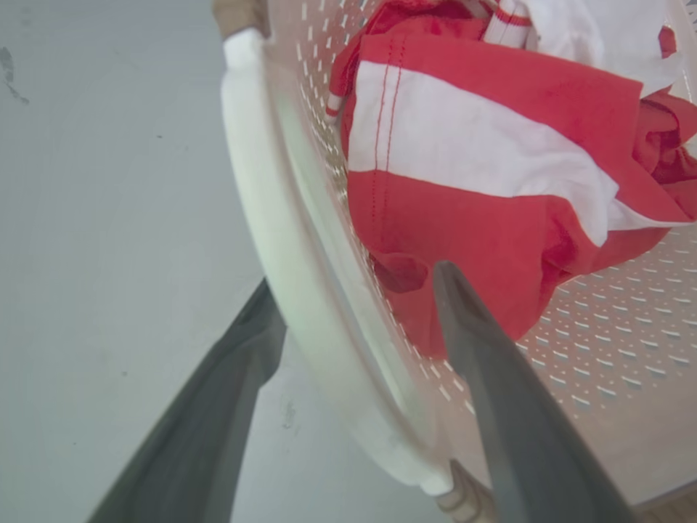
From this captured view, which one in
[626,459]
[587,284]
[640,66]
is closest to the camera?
[626,459]

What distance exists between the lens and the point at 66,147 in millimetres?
218

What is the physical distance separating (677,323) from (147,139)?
0.322 m

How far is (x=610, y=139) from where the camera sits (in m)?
0.156

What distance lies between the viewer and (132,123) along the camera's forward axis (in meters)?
0.218

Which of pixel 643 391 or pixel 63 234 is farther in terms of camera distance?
pixel 63 234

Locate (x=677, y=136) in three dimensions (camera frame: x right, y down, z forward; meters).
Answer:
(0.178, -0.068, 0.174)

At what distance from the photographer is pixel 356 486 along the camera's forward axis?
27.6 cm

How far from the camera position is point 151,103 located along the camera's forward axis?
216mm

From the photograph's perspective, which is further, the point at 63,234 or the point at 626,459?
the point at 63,234

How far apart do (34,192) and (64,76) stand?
0.072 m

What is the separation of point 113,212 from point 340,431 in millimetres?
213

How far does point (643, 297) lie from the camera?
203mm

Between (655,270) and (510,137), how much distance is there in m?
0.153

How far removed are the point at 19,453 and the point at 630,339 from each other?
1.304 feet

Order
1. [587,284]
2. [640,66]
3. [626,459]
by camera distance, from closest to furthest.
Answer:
[626,459], [640,66], [587,284]

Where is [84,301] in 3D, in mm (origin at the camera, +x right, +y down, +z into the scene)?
(-167, 26, 235)

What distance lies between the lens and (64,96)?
21.2cm

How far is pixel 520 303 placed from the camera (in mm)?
187

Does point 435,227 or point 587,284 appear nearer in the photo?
point 435,227

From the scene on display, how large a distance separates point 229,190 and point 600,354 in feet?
0.761

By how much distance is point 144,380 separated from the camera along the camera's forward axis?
241 millimetres

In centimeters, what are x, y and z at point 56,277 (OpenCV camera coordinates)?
(-18.2, 1.0, 23.1)
